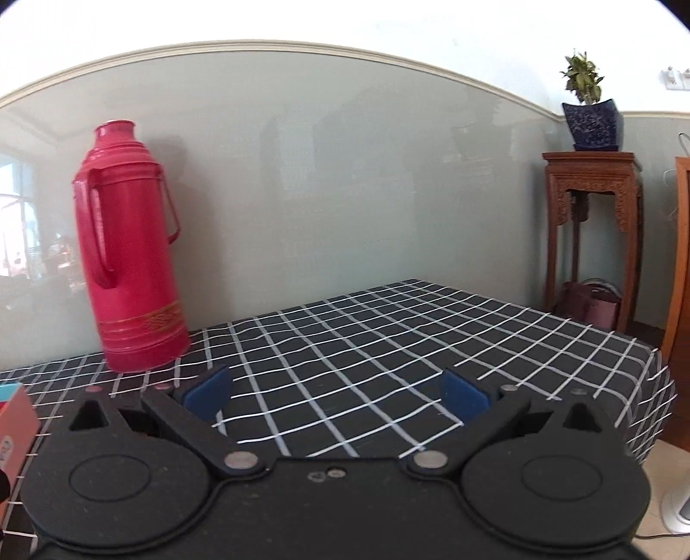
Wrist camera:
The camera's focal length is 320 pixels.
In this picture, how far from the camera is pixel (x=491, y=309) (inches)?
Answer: Depth: 18.3 inches.
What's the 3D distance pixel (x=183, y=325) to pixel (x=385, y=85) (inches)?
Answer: About 25.3 inches apart.
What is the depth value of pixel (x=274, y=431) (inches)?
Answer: Depth: 10.0 inches.
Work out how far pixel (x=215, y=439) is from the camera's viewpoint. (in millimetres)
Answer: It's 63 millimetres away.
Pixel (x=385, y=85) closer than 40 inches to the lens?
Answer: Yes
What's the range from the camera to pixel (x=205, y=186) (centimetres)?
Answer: About 50.2 centimetres from the camera.
